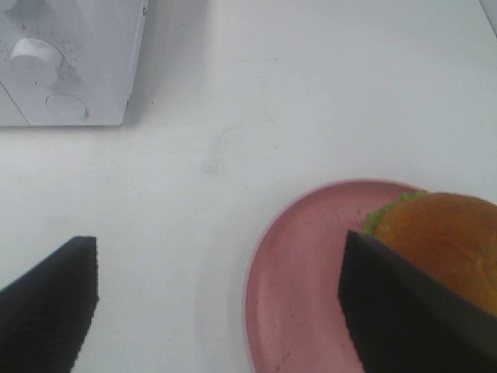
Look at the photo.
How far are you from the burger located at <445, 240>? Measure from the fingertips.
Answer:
0.195 m.
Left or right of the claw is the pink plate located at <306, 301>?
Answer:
Right.
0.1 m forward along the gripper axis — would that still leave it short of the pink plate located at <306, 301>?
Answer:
Yes.
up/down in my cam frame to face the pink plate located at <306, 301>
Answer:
Down.
